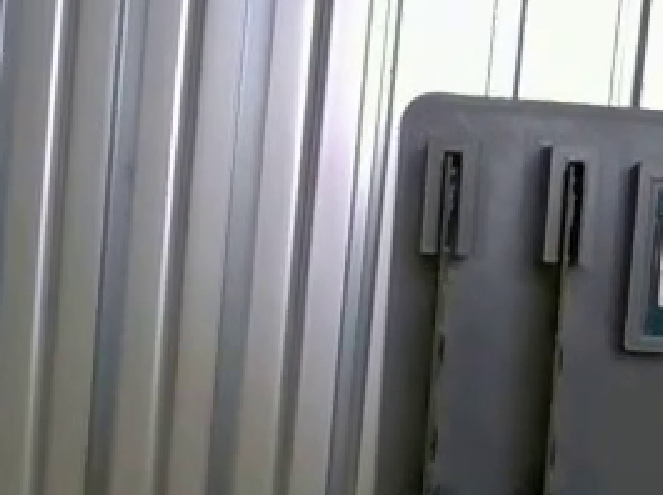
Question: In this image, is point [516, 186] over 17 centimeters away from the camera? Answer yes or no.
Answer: Yes.

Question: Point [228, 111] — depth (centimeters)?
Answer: 32 centimeters.

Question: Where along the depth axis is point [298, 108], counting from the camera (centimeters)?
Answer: 32 centimeters.

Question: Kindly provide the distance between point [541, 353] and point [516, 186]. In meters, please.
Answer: 0.05 meters.

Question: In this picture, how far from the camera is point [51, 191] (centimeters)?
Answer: 33 centimeters.

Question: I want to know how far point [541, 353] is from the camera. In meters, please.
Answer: 0.31 meters.

